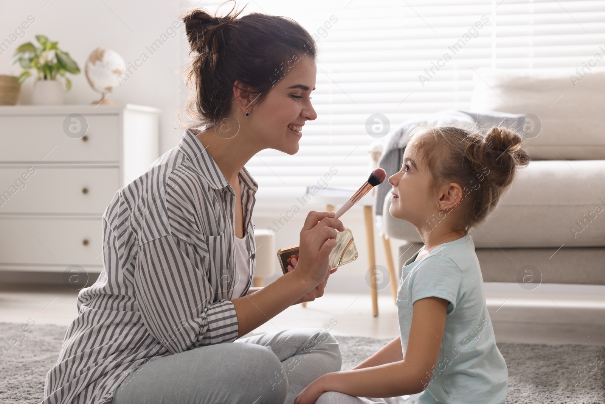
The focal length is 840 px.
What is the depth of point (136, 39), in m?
4.282
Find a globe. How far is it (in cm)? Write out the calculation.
Location: (104, 72)
Opposite edges: (101, 103), (105, 49)
Size in pixels = sqrt((105 - 101)^2 + (103 - 49)^2) = 54 px
Physical size: about 26.0 cm
Distance from the camera = focal length * physical size / size in pixels = 840 * 26.0 / 54 = 404.4 cm
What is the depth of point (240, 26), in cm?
189.3
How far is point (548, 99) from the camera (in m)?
3.408
